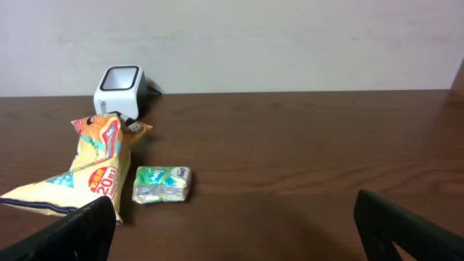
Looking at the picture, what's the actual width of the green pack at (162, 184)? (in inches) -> In reality, the green pack at (162, 184) is 2 in wide.
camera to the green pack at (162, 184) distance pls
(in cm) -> The range from the camera to the green pack at (162, 184) is 29 cm.
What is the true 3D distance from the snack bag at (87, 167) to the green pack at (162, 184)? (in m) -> The actual distance between the snack bag at (87, 167) and the green pack at (162, 184) is close to 0.09 m.
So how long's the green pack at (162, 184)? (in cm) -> The overall length of the green pack at (162, 184) works out to 7 cm.
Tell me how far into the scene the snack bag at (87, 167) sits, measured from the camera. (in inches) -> Relative to the camera, the snack bag at (87, 167) sits at a depth of 11 in.
